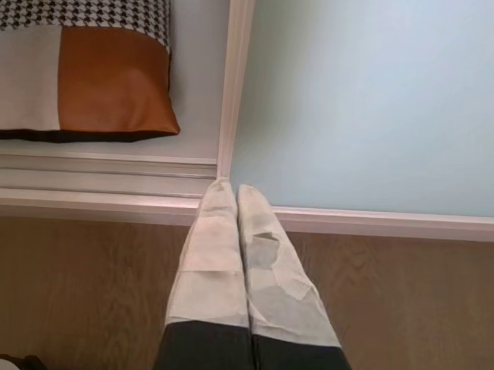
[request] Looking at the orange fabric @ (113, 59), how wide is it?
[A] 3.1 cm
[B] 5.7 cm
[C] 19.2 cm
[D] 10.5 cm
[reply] [C]
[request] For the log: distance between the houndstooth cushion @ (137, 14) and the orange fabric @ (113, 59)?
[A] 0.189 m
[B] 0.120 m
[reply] [B]
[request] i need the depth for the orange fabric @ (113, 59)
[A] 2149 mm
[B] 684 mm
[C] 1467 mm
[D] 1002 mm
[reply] [B]
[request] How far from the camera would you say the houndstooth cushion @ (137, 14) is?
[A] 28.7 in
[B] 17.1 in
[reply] [A]
